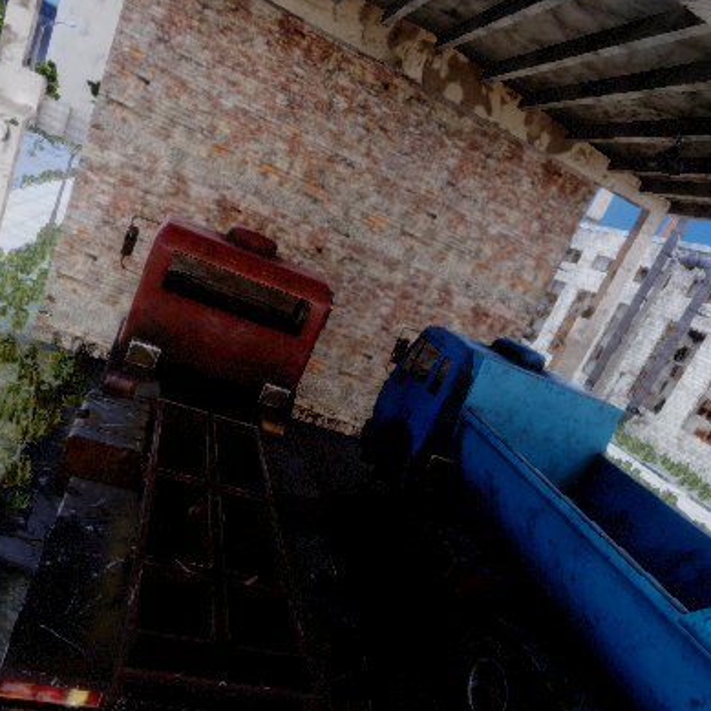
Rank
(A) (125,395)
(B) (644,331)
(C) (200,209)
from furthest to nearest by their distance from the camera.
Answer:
(B) (644,331), (C) (200,209), (A) (125,395)

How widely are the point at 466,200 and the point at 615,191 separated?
127 inches

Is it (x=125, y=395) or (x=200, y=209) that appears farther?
(x=200, y=209)

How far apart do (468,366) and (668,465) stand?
2458 cm

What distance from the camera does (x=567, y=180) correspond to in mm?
13913

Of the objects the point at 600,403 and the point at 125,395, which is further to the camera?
the point at 600,403

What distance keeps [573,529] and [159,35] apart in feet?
35.5

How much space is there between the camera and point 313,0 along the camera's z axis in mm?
10805

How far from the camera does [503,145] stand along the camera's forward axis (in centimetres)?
1328

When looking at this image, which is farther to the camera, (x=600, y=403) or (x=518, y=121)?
(x=518, y=121)

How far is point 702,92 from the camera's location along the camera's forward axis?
8.80 m

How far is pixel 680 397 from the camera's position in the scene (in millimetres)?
32845

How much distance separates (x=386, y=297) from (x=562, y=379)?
4.67 m

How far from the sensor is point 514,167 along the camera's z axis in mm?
13499

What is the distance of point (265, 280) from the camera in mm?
8997

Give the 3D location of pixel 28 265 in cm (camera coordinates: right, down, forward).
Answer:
(-893, -239, 1574)

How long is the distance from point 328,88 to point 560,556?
385 inches

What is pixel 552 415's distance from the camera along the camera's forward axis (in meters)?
9.37

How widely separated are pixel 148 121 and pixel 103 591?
9.62m

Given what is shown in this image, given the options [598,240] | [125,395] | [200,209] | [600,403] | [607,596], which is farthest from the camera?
[598,240]

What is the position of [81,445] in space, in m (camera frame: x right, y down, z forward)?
(-3.10, 1.03, 6.42)

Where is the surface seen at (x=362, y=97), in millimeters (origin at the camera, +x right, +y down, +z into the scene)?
(120, -5164, 12237)

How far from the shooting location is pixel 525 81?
38.3 ft
